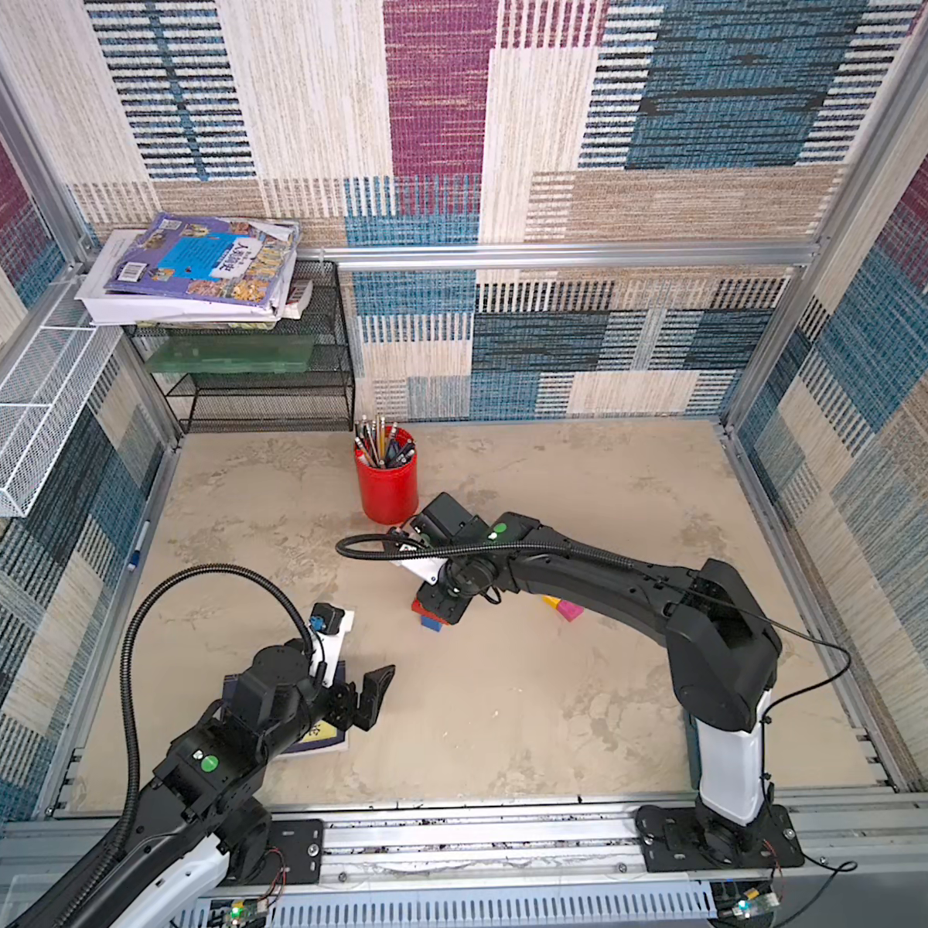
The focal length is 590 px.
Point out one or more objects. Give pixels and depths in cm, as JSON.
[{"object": "dark blue notebook", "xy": [324, 733], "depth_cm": 82.9}, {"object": "pencils in cup", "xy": [379, 444], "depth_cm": 102.5}]
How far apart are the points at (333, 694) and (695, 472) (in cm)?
83.1
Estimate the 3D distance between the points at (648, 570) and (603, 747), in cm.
41.0
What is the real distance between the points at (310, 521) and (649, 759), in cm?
66.9
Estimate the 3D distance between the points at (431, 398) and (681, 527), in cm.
54.7
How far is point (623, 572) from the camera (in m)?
0.56
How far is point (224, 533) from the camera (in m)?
1.07
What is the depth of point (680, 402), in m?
1.25
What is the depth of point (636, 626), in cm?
54.7
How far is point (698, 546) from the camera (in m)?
1.04
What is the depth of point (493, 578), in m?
0.65
